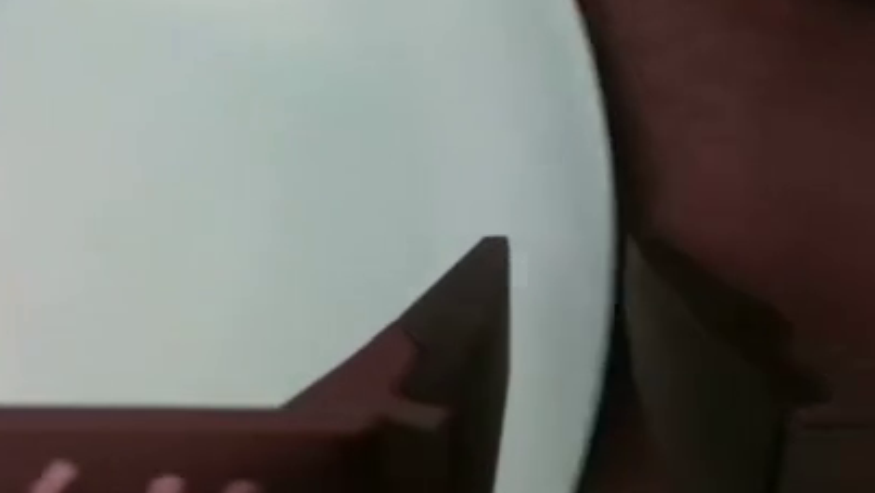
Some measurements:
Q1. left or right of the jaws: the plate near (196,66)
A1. left

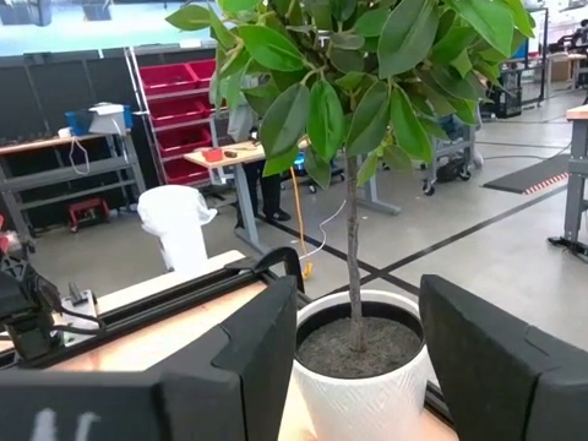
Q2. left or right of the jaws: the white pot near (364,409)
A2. right

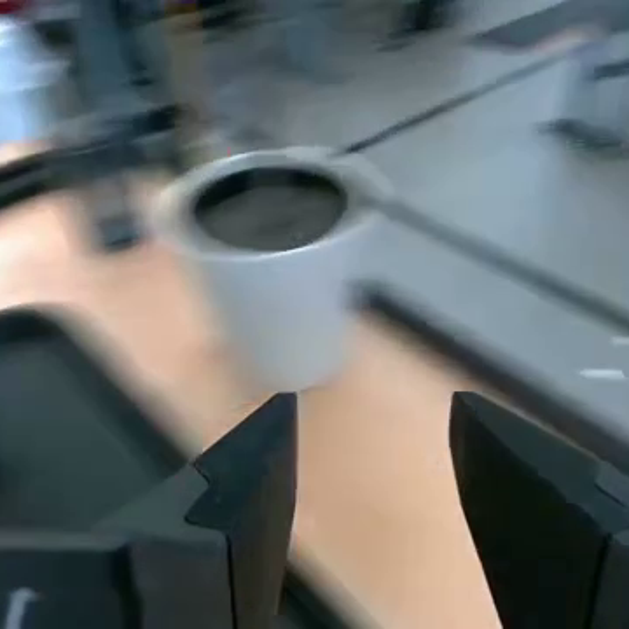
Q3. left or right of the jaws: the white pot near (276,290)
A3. left

